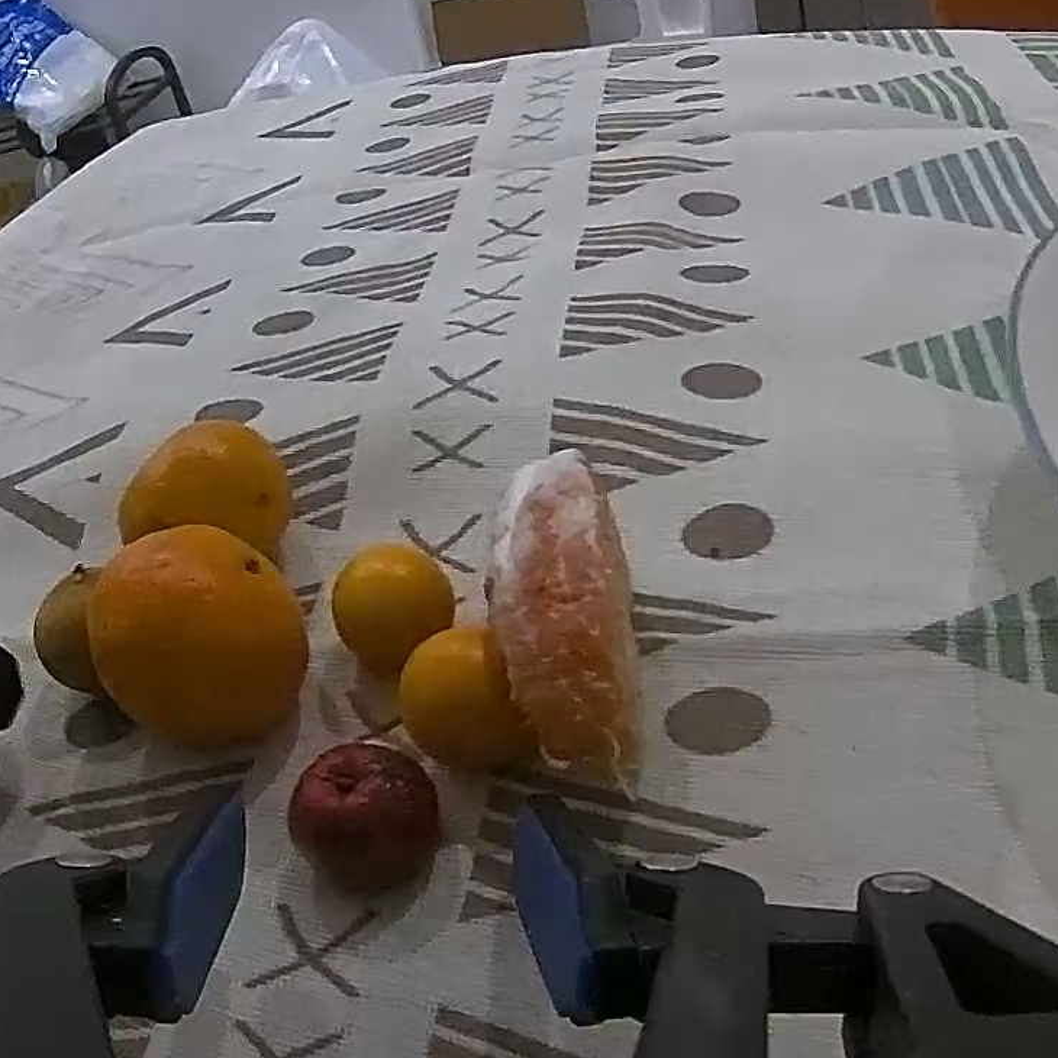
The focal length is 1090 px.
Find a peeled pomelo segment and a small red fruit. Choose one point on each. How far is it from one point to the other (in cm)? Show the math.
Peeled pomelo segment: pixel (558, 561), depth ≈ 17.1 cm
Small red fruit: pixel (364, 810), depth ≈ 16.8 cm
Gap across the image ≈ 5.0 cm
Depth gap = 17.1 − 16.8 = 0.3 cm
Straight-line distance = √(gap across the image² + depth gap²) = √(5.0² + 0.3²) = 5.0 cm
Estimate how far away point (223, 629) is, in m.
0.19
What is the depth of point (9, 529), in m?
0.28
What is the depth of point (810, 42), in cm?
38.9
